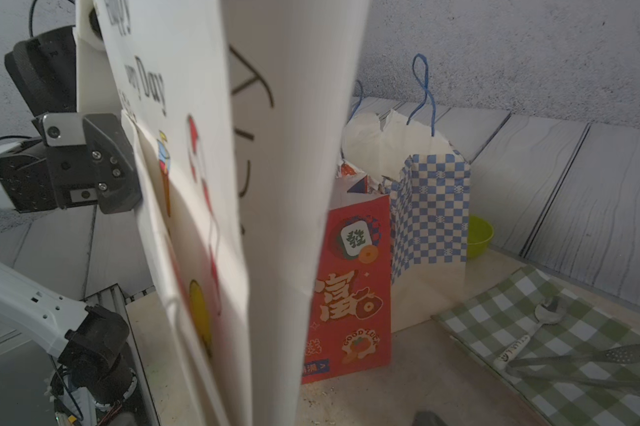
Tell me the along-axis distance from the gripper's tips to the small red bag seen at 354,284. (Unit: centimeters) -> 30.1 cm
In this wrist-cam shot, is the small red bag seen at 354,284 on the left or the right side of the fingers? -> right
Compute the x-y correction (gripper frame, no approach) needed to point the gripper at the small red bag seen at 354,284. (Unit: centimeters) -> right by 9.8 cm, down by 16.9 cm
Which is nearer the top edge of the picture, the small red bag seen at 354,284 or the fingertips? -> the small red bag seen at 354,284
